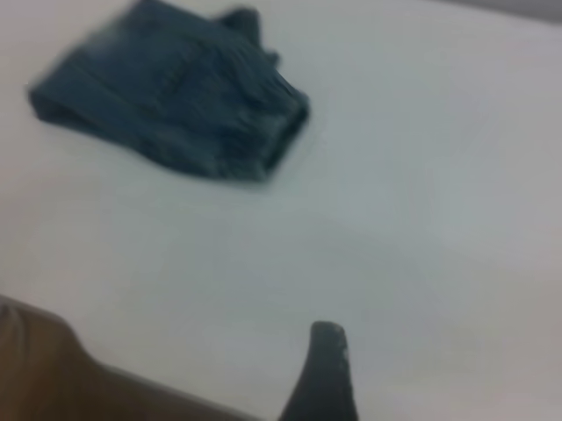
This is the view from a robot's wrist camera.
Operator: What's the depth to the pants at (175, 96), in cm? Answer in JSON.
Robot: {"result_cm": 57.5}
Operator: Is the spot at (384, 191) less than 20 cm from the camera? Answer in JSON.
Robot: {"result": false}
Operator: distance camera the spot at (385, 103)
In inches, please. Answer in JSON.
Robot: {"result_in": 24.4}
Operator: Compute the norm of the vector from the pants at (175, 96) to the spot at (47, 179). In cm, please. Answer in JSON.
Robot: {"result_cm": 15.6}
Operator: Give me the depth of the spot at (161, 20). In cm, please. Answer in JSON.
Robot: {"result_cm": 62.6}
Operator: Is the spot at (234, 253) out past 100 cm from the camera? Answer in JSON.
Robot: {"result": false}
